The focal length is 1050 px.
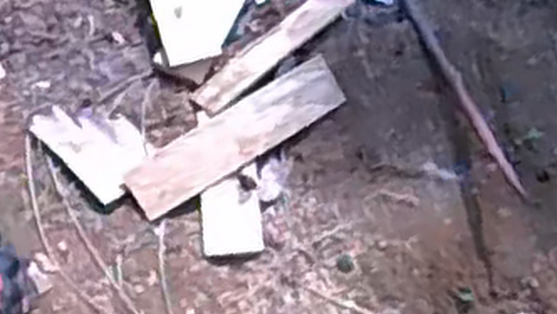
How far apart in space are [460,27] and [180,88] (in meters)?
0.499

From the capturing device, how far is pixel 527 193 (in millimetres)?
1654

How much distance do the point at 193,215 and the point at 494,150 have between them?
48.8 centimetres

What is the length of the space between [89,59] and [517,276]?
0.777 metres

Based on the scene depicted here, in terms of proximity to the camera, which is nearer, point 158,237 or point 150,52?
point 158,237

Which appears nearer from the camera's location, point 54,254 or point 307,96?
point 54,254

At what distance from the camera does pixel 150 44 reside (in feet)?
5.933

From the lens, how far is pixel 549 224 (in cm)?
163.0

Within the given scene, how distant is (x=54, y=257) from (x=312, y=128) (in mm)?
465

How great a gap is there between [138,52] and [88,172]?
0.256 meters

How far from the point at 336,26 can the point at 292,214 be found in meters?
0.349

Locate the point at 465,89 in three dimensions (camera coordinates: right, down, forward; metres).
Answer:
(0.309, -0.111, 1.750)

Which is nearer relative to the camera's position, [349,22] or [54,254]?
[54,254]

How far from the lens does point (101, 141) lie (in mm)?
1690

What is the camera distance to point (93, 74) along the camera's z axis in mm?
1749

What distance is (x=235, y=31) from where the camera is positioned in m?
1.815

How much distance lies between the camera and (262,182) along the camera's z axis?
1.679 m

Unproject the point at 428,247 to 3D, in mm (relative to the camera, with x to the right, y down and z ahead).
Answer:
(231, 140, 1640)

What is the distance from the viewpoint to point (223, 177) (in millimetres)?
1680

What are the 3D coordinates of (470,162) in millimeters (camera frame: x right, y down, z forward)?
(304, 8, 1679)

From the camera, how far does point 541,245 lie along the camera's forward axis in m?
1.619
